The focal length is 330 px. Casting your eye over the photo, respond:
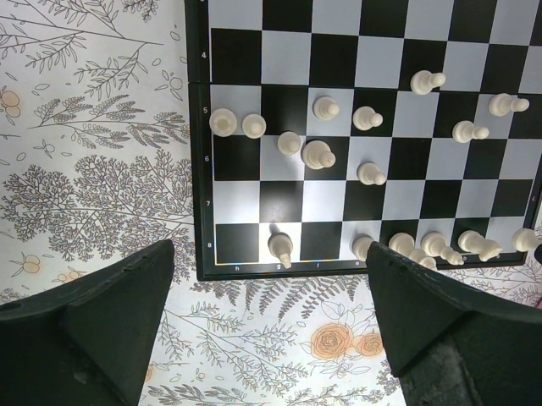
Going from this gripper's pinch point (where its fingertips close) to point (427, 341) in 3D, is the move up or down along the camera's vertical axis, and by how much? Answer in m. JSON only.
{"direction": "down", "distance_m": 0.018}

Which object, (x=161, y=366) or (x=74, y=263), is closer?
(x=74, y=263)

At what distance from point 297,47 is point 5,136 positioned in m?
0.203

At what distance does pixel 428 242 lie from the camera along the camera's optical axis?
26.0 cm

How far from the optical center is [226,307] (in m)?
0.279

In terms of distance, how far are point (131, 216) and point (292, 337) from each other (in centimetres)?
17.3

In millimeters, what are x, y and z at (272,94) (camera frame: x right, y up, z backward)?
(0, 74, -217)

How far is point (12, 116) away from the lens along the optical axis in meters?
0.216

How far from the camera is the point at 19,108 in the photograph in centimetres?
21.5

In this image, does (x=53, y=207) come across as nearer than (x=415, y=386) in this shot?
No

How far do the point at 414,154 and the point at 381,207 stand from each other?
0.046 meters

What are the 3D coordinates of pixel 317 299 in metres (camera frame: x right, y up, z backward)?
(0.039, -0.081, -0.288)

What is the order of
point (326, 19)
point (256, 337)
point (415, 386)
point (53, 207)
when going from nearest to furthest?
1. point (415, 386)
2. point (326, 19)
3. point (53, 207)
4. point (256, 337)

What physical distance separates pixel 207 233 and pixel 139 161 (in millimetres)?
70

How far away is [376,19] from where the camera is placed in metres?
0.212

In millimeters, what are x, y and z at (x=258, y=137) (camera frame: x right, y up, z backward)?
(-9, 47, -224)

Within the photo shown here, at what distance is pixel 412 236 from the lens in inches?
10.35

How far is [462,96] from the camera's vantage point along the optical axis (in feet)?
0.770

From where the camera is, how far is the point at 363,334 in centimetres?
30.7

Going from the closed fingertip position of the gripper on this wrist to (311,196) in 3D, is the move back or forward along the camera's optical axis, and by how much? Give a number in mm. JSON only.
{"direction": "forward", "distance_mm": 93}

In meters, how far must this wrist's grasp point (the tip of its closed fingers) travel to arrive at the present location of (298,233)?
0.102

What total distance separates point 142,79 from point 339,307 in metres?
0.240

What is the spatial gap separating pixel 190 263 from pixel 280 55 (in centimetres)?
16.7

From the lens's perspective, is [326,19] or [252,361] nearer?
[326,19]

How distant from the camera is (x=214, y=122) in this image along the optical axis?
212 mm

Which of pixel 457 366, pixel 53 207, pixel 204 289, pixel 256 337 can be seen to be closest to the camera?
pixel 457 366

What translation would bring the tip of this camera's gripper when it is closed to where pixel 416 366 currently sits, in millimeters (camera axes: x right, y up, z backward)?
(44, -28, 53)
